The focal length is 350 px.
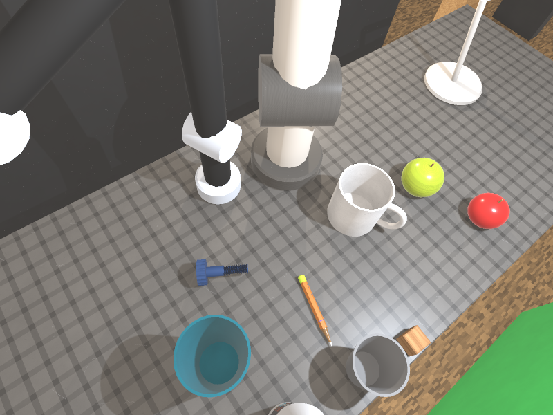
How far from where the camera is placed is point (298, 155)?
1.917ft

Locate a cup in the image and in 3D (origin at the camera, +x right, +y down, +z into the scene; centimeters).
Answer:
(211, 355), at (-8.9, 20.5, 48.7)

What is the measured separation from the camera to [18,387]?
456 mm

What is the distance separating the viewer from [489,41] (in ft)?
2.890

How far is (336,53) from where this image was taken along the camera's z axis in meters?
1.119

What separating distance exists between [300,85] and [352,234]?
10.28 inches

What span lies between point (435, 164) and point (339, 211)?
0.193 m

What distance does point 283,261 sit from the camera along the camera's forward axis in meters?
0.565

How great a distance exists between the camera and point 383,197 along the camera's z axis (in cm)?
57.5

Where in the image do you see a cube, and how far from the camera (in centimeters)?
(413, 340), 49.3 centimeters

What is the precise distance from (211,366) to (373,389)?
0.707ft

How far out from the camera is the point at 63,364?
0.472m

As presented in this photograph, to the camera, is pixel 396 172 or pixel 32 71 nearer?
pixel 32 71

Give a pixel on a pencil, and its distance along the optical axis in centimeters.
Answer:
[314, 307], 52.3 centimeters

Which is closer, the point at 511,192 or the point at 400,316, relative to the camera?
the point at 400,316

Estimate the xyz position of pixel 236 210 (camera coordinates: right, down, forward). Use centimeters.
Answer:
(-6.8, 0.5, 60.2)

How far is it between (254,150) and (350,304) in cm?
30.3

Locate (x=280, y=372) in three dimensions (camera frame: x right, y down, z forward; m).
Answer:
(0.006, 0.228, 0.487)

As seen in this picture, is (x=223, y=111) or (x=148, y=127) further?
(x=148, y=127)

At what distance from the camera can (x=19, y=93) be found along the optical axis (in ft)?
0.915

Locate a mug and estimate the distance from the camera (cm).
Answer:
(365, 194), 61.9 cm
